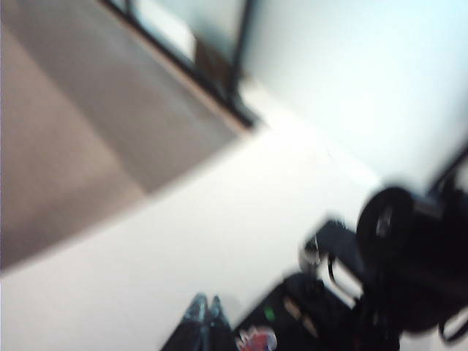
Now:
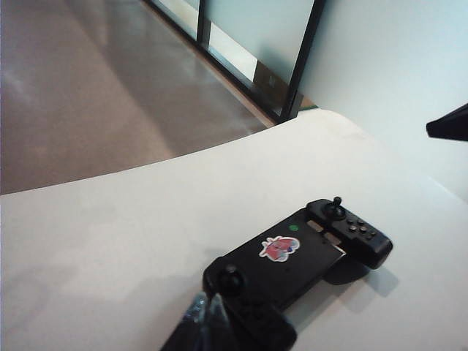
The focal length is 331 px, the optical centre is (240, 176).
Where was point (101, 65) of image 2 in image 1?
[12, 46]
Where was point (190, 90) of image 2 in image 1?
[122, 70]
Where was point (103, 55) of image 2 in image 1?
[13, 34]
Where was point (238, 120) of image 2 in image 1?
[179, 103]
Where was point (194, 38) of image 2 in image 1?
[120, 6]
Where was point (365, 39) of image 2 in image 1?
[308, 18]
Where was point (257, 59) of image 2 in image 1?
[193, 30]
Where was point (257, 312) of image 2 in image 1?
out of view
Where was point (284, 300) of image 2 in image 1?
out of view
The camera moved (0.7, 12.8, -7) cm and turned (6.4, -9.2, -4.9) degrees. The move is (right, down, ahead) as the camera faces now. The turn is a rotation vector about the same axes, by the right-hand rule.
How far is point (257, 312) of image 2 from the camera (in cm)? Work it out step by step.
Match in image 1: out of view, so can't triangulate
Depth ≈ 28.7 cm
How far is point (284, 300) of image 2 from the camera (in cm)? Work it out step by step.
Match in image 1: out of view, so can't triangulate
Depth ≈ 31.4 cm
